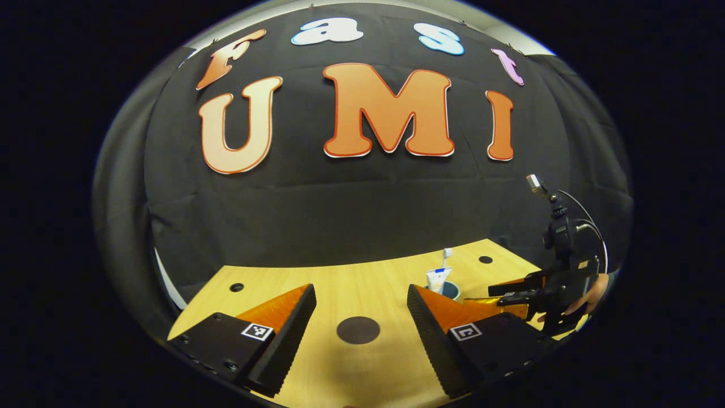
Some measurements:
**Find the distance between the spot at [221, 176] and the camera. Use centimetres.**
About 43.8 centimetres.

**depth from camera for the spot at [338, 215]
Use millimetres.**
Close to 541 millimetres.

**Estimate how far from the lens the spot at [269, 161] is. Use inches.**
Maybe 17.7 inches.

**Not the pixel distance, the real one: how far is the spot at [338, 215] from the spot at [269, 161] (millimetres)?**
~273 millimetres

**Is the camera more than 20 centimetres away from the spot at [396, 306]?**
yes

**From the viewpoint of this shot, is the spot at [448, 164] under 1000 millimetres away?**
yes

